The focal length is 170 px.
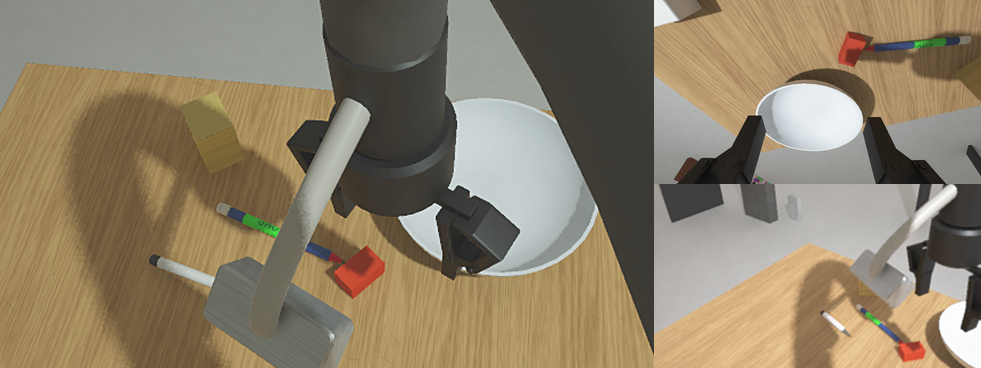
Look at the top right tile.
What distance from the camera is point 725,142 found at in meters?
2.065

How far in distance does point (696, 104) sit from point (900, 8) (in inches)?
14.78

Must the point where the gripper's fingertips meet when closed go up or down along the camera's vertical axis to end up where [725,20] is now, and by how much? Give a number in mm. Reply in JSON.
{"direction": "up", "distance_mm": 114}

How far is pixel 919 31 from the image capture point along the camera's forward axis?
211 mm

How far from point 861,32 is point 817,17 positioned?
2.38 inches

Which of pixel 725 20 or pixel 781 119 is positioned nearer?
pixel 725 20

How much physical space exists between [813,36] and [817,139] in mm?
208

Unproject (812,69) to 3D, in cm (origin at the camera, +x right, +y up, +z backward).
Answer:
(-0.7, 3.5, -25.6)

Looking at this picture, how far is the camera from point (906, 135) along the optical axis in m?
1.800

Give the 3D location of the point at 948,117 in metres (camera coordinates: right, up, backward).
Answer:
(1.248, -0.246, -1.585)

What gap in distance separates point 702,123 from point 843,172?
1.975 m

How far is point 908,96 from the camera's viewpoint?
285 mm

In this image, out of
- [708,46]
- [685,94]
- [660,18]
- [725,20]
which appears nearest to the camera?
[660,18]

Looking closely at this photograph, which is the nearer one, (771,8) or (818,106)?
(771,8)

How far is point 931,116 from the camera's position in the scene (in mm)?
1586

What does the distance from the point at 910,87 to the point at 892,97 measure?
0.032 meters

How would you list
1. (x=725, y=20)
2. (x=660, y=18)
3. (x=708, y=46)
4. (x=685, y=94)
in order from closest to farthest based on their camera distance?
(x=660, y=18)
(x=725, y=20)
(x=708, y=46)
(x=685, y=94)

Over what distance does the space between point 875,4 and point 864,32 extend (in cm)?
3.3

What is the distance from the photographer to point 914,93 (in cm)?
28.0

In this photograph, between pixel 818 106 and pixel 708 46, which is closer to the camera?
pixel 708 46

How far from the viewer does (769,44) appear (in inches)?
9.08

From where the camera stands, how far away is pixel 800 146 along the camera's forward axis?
334mm

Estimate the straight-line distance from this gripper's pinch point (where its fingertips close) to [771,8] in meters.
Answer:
0.157

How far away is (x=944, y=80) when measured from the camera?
0.853ft

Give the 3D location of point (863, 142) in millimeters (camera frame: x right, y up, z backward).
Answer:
(536, -583, -1929)

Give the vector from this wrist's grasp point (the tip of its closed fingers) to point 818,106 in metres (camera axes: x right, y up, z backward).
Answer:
(0.003, -0.003, -0.185)
